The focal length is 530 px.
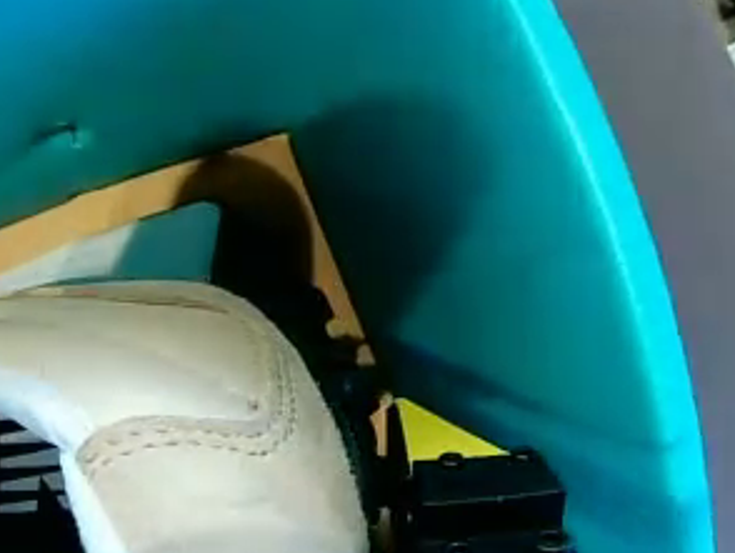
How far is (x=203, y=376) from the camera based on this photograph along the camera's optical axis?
0.076m

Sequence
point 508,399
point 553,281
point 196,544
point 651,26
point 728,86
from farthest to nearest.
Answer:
1. point 728,86
2. point 651,26
3. point 508,399
4. point 553,281
5. point 196,544

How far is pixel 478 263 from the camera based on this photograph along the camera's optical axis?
9.6cm

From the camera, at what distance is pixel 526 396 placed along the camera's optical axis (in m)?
0.100

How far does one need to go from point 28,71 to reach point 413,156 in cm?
8.0

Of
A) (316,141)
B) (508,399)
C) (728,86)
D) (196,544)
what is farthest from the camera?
(728,86)

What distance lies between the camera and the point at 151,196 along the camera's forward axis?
170mm

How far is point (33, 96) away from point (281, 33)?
0.059 m

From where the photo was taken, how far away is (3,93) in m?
0.085

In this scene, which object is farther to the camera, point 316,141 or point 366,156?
point 316,141

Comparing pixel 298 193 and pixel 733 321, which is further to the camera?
pixel 733 321

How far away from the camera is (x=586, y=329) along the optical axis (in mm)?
75

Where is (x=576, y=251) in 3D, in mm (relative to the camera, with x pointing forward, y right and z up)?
(70, 29, 3)

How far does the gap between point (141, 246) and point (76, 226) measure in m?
0.025

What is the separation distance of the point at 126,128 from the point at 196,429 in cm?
9.7

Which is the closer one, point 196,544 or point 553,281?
point 196,544

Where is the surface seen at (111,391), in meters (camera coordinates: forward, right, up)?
(0.066, -0.035, -0.017)

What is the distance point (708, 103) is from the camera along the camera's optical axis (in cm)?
27.3

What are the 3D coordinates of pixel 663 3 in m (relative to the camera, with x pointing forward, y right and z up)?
(0.266, 0.194, 0.168)

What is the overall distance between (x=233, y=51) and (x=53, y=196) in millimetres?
86

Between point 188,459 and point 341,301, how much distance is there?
12.9 centimetres

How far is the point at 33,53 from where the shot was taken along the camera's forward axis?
78 millimetres

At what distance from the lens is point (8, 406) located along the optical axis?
0.063 metres
